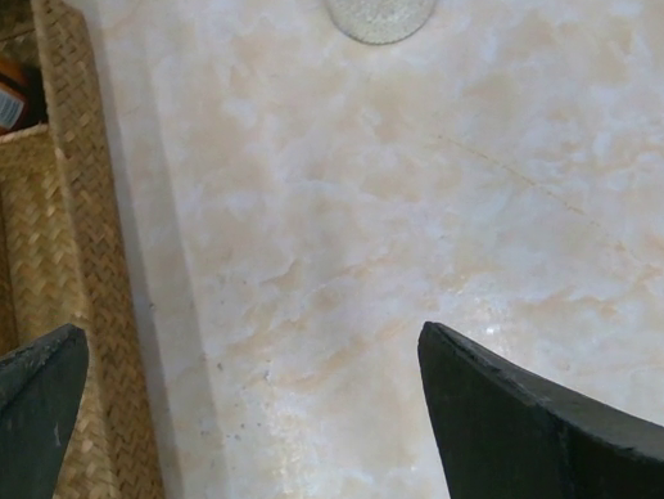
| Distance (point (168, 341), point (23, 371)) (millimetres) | 239 |
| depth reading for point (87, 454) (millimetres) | 329 |
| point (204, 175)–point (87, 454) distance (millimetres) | 190 |
